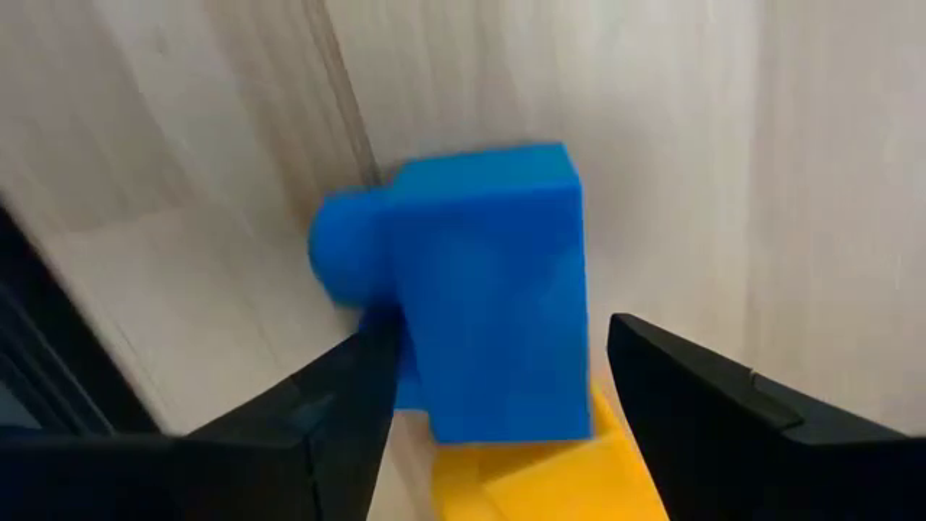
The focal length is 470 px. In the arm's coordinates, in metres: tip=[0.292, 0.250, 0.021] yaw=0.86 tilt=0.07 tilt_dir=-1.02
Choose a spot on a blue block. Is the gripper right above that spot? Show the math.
Blue block: at (485, 290)
Where the gripper would land: (506, 341)
Error right in the image: about -0.005 m
Error up in the image: about 0.018 m
Image right, in the arm's axes = (cos(yaw), sin(yaw)) = (cos(0.86), sin(0.86)) = (0.652, 0.758)
Image up, in the arm's axes = (-sin(yaw), cos(yaw)) = (-0.758, 0.652)
Move = error right * image right + error up * image up = -0.005 * (0.652, 0.758) + 0.018 * (-0.758, 0.652) = (-0.017, 0.008) m
Goal = tip + move = (0.292, 0.250) + (-0.017, 0.008) = (0.275, 0.258) m
Distance to move = sqrt((-0.017)^2 + 0.008^2) = 0.019 m
Lined up (within 0.02 m)? 0.019 < 0.02, so yes
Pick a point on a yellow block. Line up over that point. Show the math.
Yellow block: at (537, 478)
Where the gripper would land: (506, 341)
Error right in the image: about 0.010 m
Error up in the image: about -0.040 m
Image right, in the arm's axes = (cos(yaw), sin(yaw)) = (cos(0.86), sin(0.86)) = (0.652, 0.758)
Image up, in the arm's axes = (-sin(yaw), cos(yaw)) = (-0.758, 0.652)
Move = error right * image right + error up * image up = 0.010 * (0.652, 0.758) + (-0.040) * (-0.758, 0.652) = (0.037, -0.019) m
Goal = tip + move = (0.292, 0.250) + (0.037, -0.019) = (0.329, 0.231) m
Distance to move = sqrt(0.037^2 + (-0.019)^2) = 0.042 m
Lined up before moving (within 0.02 m)? 0.042 >= 0.02, so no
